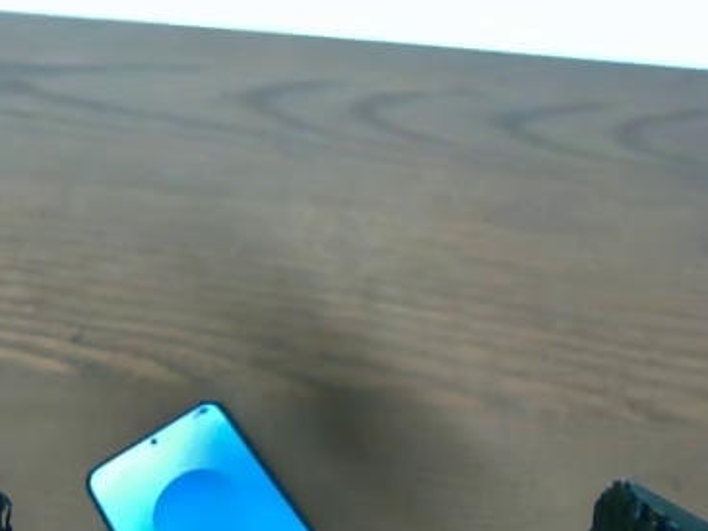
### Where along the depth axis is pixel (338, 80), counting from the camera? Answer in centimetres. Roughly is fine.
Its depth is about 52 centimetres.

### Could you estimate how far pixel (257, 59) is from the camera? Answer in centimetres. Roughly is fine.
53 centimetres from the camera.

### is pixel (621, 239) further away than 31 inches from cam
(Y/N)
N

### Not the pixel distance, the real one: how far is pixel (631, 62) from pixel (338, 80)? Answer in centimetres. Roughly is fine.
It's about 26 centimetres.

